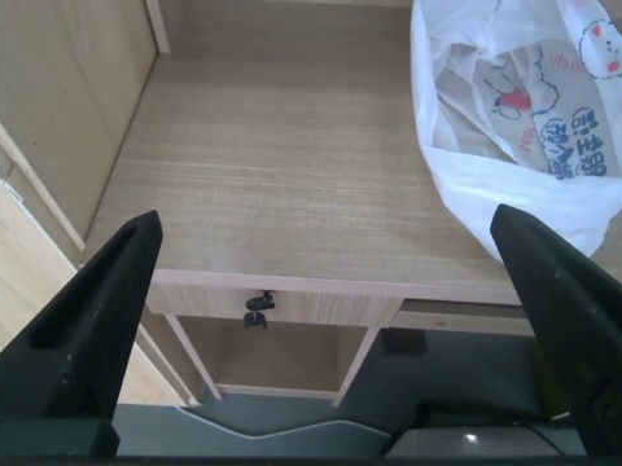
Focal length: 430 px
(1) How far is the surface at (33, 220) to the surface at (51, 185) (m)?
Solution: approximately 0.031m
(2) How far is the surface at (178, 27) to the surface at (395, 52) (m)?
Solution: approximately 0.294m
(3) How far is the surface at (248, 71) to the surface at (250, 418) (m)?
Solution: approximately 0.742m
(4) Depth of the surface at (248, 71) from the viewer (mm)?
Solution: approximately 543mm
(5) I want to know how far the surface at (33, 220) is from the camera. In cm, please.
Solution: approximately 32.8cm
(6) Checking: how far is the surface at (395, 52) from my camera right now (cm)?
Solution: approximately 58.8cm
